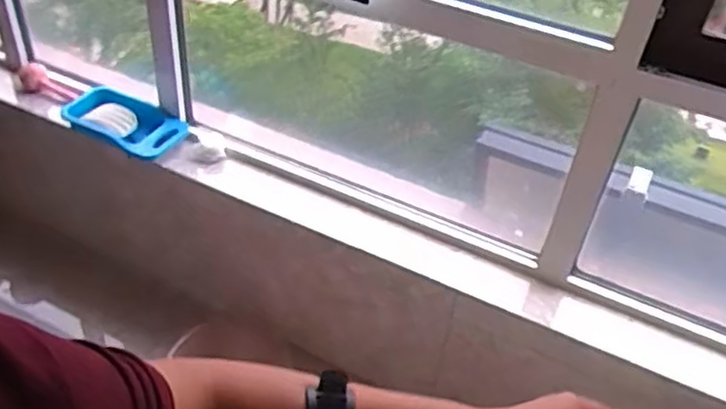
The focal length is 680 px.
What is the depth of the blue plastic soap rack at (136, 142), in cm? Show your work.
Edges: (75, 99), (175, 145)
Physical span ≈ 29.6 cm
Span in the image = √((175 − 75)² + (145 − 99)²) = 110 px
Distance = focal length × physical span / span in the image = 680 × 29.6 / 110 = 183.0 cm
